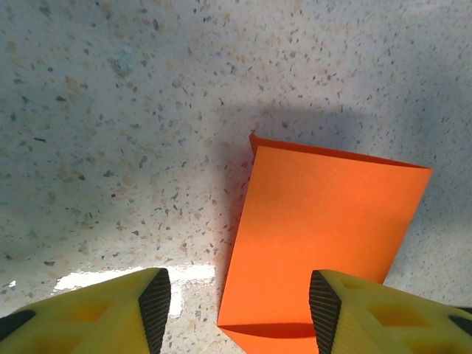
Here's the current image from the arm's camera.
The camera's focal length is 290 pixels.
Do we move right or left to line up with the orange sheet near (325, 208)?
right
Is the orange sheet near (325, 208) still farther away than 6cm along the line the tool tip is pointing? (yes/no)
no
